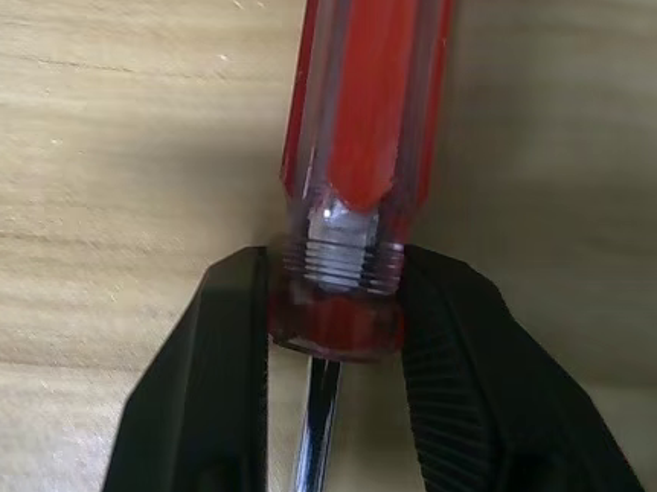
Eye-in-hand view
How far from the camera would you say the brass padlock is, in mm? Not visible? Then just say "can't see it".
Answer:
can't see it
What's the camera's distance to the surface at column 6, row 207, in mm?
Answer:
about 105 millimetres
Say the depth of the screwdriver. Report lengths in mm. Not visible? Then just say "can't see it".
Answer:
about 82 millimetres
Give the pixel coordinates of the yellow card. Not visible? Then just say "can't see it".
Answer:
can't see it
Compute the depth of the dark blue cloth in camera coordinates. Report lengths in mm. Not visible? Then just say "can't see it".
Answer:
can't see it
